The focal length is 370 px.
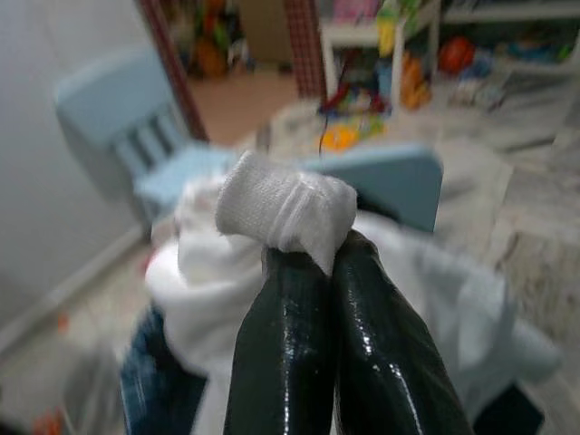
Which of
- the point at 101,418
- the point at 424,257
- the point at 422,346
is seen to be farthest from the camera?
the point at 101,418

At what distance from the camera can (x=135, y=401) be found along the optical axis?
0.982 feet

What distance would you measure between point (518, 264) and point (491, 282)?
35.57 inches

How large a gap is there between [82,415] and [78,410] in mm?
23

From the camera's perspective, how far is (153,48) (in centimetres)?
119.2

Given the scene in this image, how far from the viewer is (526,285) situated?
973mm

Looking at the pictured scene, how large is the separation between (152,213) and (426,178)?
1.006m

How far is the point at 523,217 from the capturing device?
44.48 inches

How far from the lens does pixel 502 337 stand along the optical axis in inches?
10.05

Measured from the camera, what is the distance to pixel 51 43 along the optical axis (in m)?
0.987

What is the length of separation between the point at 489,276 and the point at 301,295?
24.7cm

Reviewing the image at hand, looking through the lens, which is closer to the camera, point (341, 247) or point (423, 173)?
point (341, 247)

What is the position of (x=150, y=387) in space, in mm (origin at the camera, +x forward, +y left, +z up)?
(303, 117, -140)

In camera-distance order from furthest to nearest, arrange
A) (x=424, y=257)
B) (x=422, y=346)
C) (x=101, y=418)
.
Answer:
(x=101, y=418)
(x=424, y=257)
(x=422, y=346)

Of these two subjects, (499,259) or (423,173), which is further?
(499,259)

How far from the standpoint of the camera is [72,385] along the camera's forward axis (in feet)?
3.263

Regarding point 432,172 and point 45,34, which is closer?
point 432,172

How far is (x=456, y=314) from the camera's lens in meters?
0.240

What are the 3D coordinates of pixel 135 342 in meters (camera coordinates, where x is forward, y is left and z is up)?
(0.343, 0.146, -0.116)

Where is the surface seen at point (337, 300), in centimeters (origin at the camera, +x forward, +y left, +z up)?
(6.7, -0.8, -1.5)

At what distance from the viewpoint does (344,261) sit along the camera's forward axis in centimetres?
7.2

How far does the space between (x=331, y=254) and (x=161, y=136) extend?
1.302 metres
